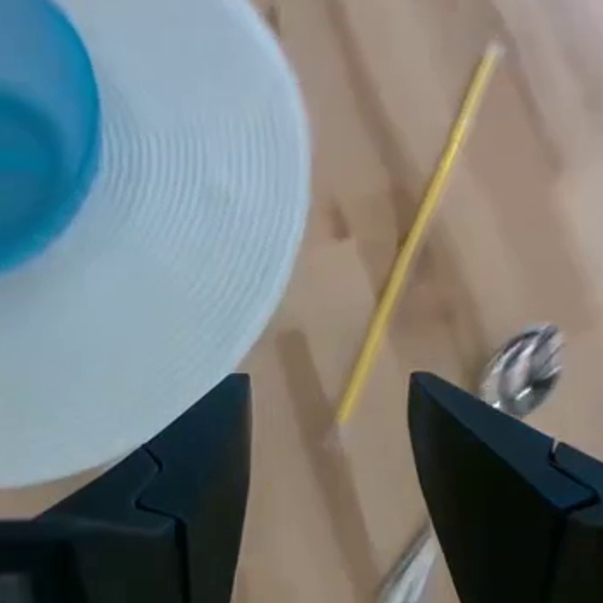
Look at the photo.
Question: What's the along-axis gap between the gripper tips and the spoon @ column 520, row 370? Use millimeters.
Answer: 201 millimeters.

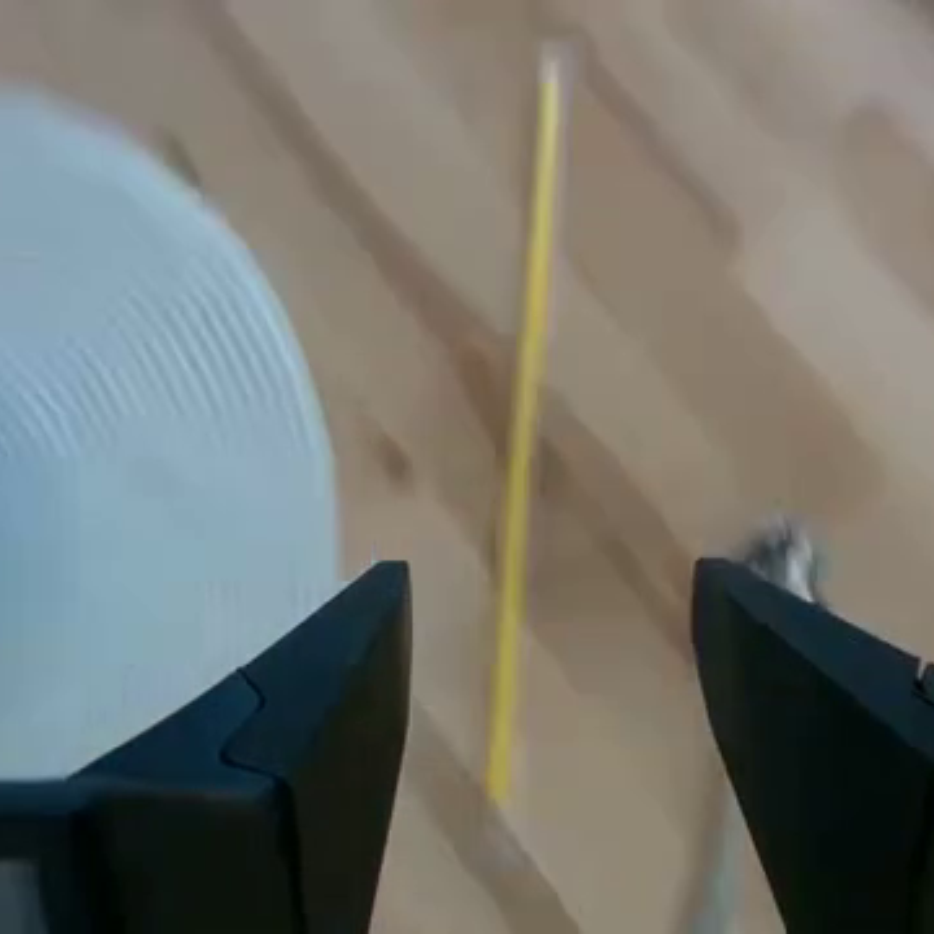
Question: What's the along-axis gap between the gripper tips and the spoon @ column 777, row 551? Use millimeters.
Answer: 159 millimeters.

